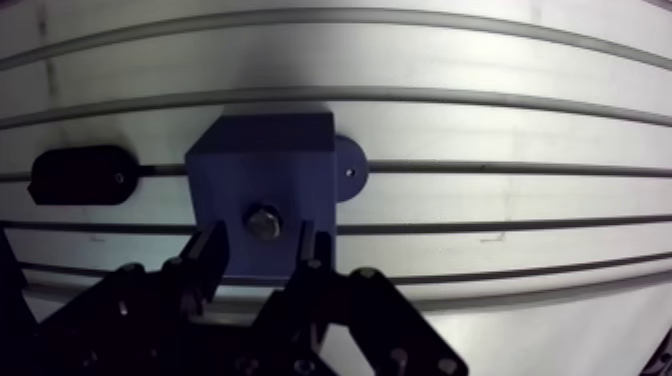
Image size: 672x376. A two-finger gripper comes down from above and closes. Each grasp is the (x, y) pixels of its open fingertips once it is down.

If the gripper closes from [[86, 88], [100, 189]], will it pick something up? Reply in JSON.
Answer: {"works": false, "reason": "finger_hits_object"}

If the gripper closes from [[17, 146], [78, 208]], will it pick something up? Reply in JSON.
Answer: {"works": false, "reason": "slips"}

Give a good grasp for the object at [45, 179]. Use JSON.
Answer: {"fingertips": [[62, 126], [82, 218]]}

